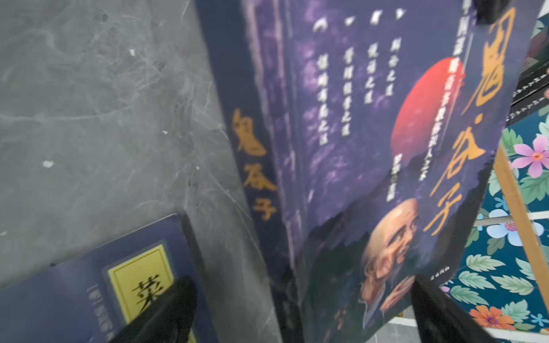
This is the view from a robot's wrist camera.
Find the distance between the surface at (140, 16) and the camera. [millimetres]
Approximately 221 millimetres.
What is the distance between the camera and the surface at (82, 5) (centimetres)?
It's about 19.3 centimetres away.
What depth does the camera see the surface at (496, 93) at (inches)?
4.1 inches, roughly.
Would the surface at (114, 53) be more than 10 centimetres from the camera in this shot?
Yep.
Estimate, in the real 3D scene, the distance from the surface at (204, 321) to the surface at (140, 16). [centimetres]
It's about 25.0 centimetres.
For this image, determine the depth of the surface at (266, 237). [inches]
Looks like 2.8 inches.
